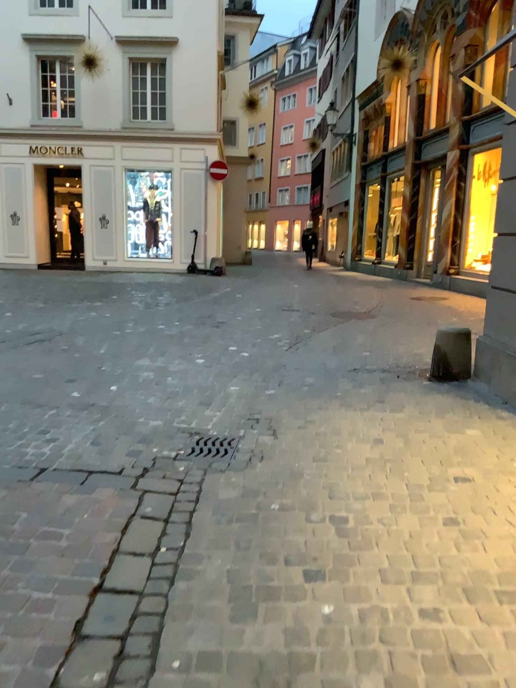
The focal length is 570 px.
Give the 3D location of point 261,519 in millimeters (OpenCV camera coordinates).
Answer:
(16, 790, 2484)

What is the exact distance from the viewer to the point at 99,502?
2586mm

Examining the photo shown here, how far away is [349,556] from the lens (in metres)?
2.19

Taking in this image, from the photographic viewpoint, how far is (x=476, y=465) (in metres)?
2.94

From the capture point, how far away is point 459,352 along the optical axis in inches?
182

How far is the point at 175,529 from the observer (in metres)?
2.40

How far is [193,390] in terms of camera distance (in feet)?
14.3

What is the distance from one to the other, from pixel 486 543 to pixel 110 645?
4.76 feet

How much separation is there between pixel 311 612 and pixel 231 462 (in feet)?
4.15

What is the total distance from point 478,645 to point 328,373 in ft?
10.2

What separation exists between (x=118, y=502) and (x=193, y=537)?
18.3 inches

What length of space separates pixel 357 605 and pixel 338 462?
1158mm

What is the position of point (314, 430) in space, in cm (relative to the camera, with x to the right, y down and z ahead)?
(35, 57, 352)

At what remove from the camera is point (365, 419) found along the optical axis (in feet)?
12.1

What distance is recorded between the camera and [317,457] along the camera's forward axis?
3.12 m

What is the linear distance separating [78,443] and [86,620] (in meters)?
1.53

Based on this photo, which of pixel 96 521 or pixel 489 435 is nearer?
pixel 96 521

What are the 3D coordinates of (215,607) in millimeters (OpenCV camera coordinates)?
(-139, 902, 1908)

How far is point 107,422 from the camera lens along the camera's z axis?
142 inches
